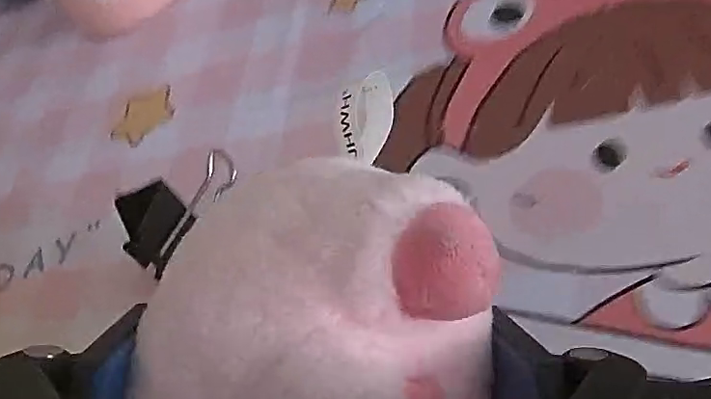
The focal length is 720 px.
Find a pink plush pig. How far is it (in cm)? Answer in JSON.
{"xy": [320, 336], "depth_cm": 9.9}
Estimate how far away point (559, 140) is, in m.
0.23
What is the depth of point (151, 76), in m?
0.35
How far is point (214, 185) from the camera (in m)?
0.28
